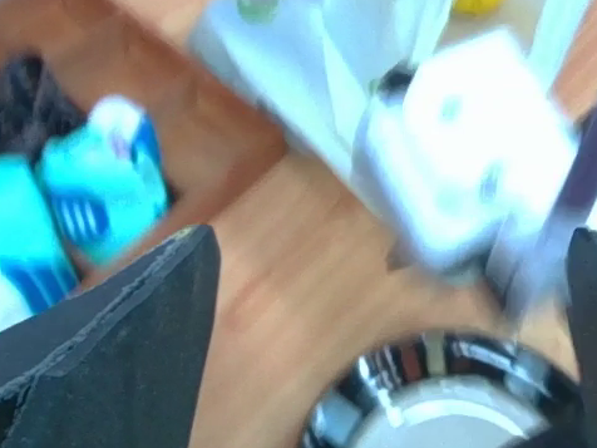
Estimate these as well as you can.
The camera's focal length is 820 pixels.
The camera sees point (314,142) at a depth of 54.9 centimeters.
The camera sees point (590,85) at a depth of 71.9 centimeters.
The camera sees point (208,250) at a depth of 14.4 centimeters.
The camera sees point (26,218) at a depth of 54.1 centimeters.
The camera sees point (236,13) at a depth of 63.0 centimeters.
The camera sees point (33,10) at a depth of 72.0 centimeters.
